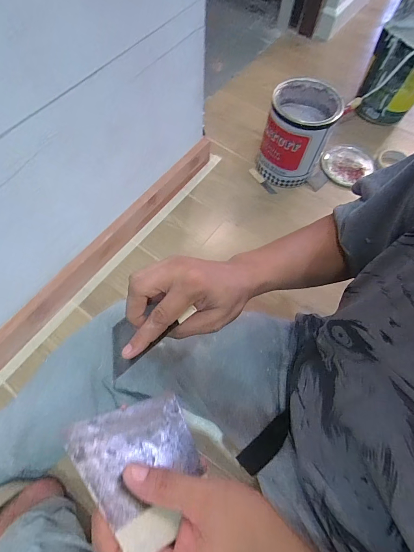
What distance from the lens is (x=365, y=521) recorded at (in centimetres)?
30.8

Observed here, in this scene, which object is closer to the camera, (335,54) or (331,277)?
(331,277)

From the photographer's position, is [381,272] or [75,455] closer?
[75,455]

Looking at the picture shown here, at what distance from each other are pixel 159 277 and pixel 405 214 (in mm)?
242

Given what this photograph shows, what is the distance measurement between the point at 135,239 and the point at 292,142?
0.44 metres

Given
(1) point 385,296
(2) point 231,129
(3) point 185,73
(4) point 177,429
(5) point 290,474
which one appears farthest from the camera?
(2) point 231,129

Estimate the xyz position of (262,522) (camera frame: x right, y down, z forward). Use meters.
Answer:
(0.038, 0.173, 0.216)

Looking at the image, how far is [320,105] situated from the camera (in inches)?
30.05

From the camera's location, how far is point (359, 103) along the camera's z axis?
90.9cm

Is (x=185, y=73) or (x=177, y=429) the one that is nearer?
(x=177, y=429)

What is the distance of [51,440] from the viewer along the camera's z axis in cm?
49.5

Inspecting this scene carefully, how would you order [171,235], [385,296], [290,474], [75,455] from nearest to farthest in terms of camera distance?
[75,455] → [385,296] → [290,474] → [171,235]

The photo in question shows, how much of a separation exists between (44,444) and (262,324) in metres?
0.41

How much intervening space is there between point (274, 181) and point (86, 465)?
788mm

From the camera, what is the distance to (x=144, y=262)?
28.65 inches

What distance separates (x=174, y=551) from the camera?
19.3 centimetres

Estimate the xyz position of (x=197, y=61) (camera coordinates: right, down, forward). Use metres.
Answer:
(-0.021, -0.445, 0.622)

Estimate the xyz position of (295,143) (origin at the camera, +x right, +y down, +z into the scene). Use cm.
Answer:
(20.6, -31.3, 71.4)

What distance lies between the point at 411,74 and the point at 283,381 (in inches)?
36.60

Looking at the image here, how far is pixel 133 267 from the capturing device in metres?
0.72

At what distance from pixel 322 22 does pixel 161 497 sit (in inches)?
57.23

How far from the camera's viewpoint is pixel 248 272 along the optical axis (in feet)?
1.14

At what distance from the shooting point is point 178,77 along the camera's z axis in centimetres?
62.7
